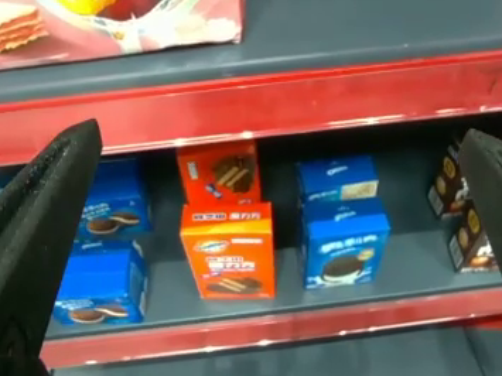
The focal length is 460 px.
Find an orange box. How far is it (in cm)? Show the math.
Position in the image: (225, 231)
Endpoints: (187, 253), (274, 250)
Span in pixels = sqrt((274 - 187)**2 + (253 - 250)**2) = 87 px
Real span ~ 9.5 cm
Depth = focal length * real span / span in pixels = 460 * 9.5 / 87 = 50.2 cm
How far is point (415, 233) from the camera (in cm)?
65.9
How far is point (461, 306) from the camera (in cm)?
61.5
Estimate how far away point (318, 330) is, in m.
0.621
